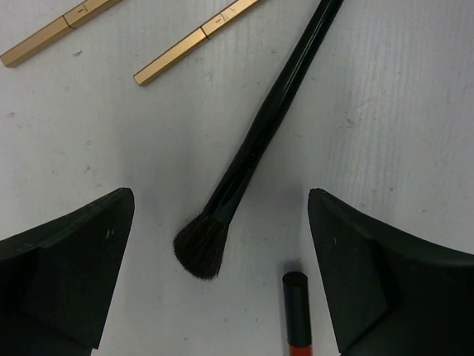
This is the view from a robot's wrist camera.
### Scanning the image like a line of English text, which would you come to first, the slim black makeup brush at (199, 243) or the gold tube at (59, 24)?
Options: the slim black makeup brush | the gold tube
the gold tube

### To line the slim black makeup brush at (199, 243) up vertically with the gold tube at (59, 24) in the picture, must the slim black makeup brush at (199, 243) slide to the right?
Options: yes | no
no

